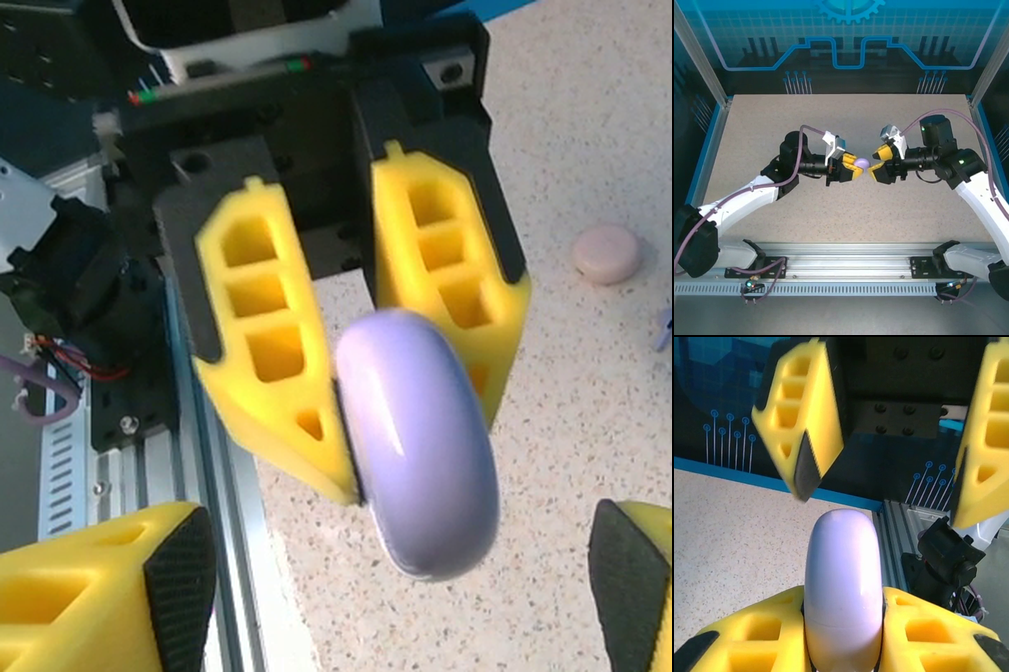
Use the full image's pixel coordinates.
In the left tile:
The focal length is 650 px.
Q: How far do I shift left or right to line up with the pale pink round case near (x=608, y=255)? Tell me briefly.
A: 153 mm to the right, more or less.
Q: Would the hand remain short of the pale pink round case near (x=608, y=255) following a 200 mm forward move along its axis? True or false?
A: True.
